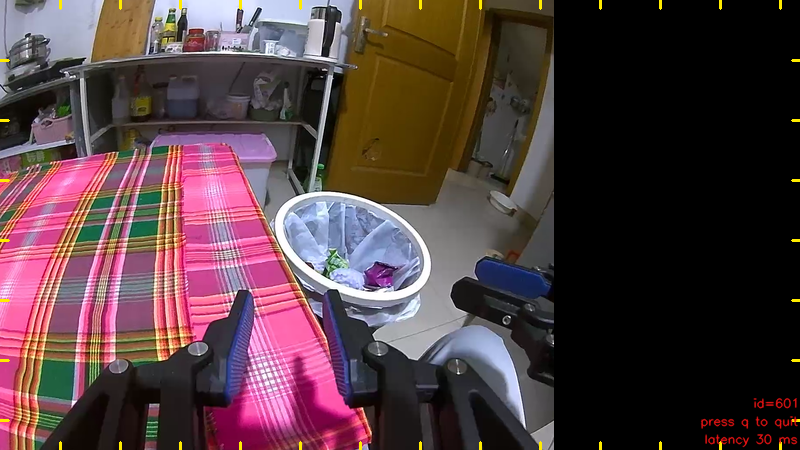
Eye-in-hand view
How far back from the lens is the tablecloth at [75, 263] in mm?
approx. 237mm

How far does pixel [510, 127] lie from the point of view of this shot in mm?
approx. 2288mm

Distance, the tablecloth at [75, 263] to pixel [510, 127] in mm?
approx. 4010mm

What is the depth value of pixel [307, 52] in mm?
approx. 902mm

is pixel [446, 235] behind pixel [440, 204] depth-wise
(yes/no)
no

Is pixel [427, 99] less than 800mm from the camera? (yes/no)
no

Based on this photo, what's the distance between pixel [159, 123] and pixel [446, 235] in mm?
approx. 1641mm

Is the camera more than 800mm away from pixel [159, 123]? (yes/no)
yes

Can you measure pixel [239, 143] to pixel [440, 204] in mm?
approx. 1411mm

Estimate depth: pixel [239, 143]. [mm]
approx. 1141mm

